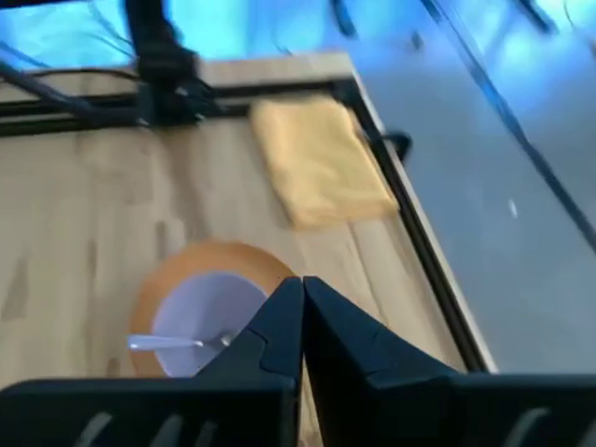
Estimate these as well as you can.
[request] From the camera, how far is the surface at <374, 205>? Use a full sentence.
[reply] In this image, the depth of the surface at <374, 205> is roughly 0.71m.
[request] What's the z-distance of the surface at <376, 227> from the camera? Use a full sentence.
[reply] From the lens, the surface at <376, 227> is about 0.69m away.
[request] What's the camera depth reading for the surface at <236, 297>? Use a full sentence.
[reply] The distance between the camera and the surface at <236, 297> comes out to 0.54m.
